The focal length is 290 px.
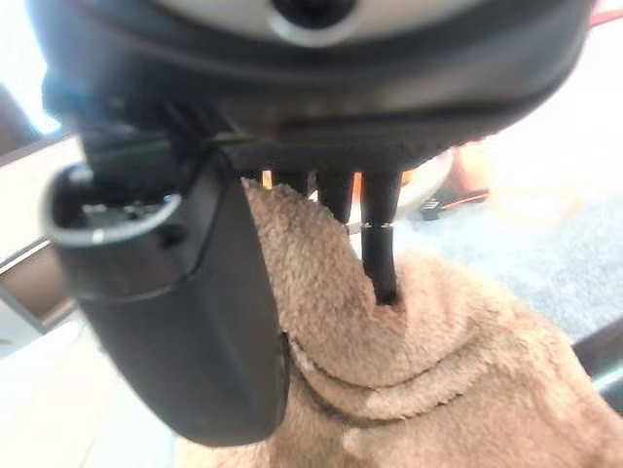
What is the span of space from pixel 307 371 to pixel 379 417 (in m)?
0.03

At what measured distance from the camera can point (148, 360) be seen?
63 millimetres

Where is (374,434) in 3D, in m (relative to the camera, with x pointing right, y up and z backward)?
(0.020, -0.062, -0.096)

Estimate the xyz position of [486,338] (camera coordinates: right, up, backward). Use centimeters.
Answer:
(5.5, -3.0, -9.3)

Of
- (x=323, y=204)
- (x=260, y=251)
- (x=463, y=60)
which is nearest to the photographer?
(x=463, y=60)

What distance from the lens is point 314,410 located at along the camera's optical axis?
0.10 m

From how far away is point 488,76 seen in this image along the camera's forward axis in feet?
0.16

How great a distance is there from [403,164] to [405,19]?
3.8 centimetres

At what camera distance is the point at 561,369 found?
0.296 feet

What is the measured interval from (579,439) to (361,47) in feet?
0.40

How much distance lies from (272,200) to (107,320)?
0.05 metres

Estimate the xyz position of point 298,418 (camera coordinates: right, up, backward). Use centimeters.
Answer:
(-0.4, -5.6, -9.4)

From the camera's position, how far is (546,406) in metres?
0.09

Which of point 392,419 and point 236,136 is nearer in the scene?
point 236,136

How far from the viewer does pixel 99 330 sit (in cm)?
5.9

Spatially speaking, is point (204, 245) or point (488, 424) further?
point (488, 424)

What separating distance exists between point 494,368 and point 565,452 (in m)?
0.03

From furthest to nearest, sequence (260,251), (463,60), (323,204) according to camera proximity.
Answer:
(323,204) > (260,251) > (463,60)

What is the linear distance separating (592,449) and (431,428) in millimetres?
47

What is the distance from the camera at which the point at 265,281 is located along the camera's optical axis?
0.249ft

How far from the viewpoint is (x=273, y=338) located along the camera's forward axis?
7.9 cm

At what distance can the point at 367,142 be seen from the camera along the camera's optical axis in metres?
0.06

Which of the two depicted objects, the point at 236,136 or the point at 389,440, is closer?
the point at 236,136
